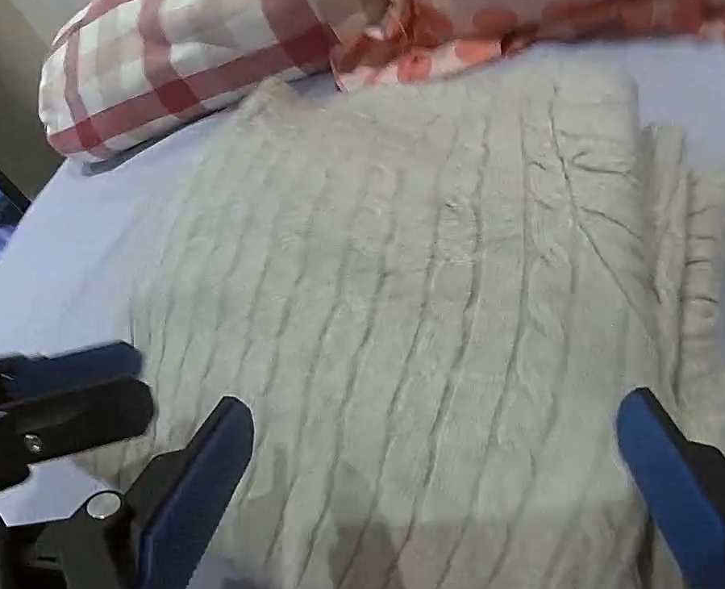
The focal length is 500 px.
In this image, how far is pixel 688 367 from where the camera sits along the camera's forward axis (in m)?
0.125

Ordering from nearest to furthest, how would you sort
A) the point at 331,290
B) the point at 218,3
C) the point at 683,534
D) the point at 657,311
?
the point at 683,534 → the point at 657,311 → the point at 331,290 → the point at 218,3

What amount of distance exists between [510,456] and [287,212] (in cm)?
13.9

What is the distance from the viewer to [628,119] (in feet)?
0.523

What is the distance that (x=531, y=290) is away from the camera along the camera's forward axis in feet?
0.487

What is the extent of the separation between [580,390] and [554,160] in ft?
0.290

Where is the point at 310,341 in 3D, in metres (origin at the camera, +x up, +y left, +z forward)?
(-0.017, 0.019, 0.177)

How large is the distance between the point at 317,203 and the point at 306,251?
24 mm

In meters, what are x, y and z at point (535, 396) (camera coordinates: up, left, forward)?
(-0.029, -0.048, 0.131)

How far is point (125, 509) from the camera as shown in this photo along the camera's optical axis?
7.2 cm

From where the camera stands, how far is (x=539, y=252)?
0.505 ft

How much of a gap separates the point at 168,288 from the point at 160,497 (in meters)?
0.165

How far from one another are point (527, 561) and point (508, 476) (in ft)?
0.081

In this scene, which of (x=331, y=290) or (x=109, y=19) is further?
(x=109, y=19)

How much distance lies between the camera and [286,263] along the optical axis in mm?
200

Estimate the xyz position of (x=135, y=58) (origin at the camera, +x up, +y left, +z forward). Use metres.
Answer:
(0.180, 0.187, 0.333)

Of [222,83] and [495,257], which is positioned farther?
[222,83]

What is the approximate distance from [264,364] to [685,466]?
14.4cm

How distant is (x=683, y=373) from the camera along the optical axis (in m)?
0.125

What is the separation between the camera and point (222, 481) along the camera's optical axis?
9.6 cm

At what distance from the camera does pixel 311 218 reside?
20.6 cm

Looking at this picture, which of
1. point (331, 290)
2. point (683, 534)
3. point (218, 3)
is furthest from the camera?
point (218, 3)

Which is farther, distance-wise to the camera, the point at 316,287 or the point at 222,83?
the point at 222,83
